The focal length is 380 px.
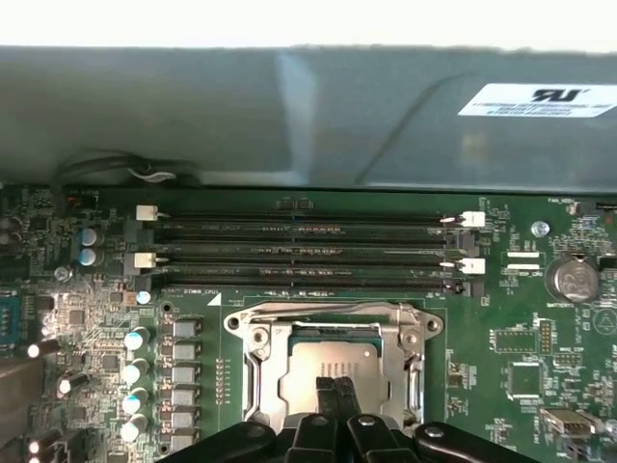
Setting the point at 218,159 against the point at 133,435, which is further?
the point at 133,435

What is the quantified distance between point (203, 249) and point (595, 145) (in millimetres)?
152

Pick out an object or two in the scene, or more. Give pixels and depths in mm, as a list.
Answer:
- cpu cover [258,365]: 174 mm
- green motherboard [540,348]: 181 mm

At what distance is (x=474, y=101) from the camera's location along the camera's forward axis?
0.253 ft

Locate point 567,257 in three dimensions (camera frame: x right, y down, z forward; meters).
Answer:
(0.122, 0.010, 0.178)

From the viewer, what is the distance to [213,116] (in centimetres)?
9.7

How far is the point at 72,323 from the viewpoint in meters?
0.178

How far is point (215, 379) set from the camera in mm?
179

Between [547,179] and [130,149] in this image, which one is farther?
[547,179]

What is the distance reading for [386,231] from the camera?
18.0 cm

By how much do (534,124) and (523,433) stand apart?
0.518 feet

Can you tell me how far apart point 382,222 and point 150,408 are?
0.140 meters

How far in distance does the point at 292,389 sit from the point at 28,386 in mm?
118

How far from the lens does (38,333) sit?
7.05 inches

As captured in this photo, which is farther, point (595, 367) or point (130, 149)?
point (595, 367)

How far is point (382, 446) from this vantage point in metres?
0.094

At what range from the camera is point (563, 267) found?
177 millimetres

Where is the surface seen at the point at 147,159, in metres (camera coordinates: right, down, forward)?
(-0.063, -0.030, 0.148)
